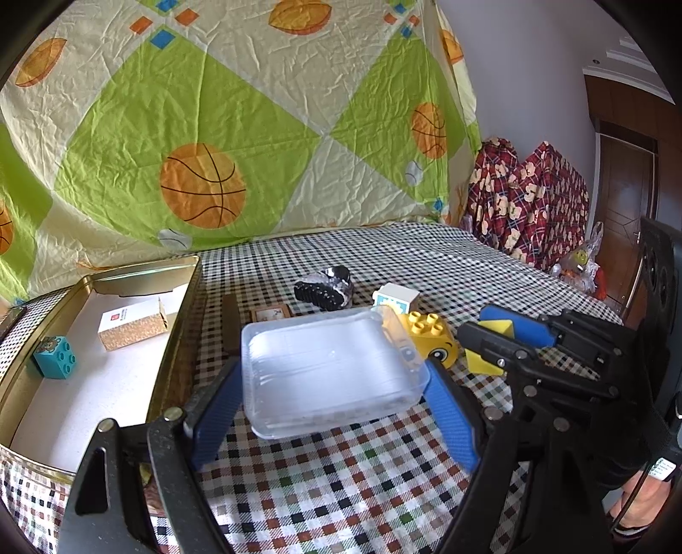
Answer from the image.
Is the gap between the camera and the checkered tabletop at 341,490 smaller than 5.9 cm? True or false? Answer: false
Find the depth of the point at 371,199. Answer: approx. 56.1 cm
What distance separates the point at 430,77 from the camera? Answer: approx. 48.2 cm
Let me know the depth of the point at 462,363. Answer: approx. 20.7 cm
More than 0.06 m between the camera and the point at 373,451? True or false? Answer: true
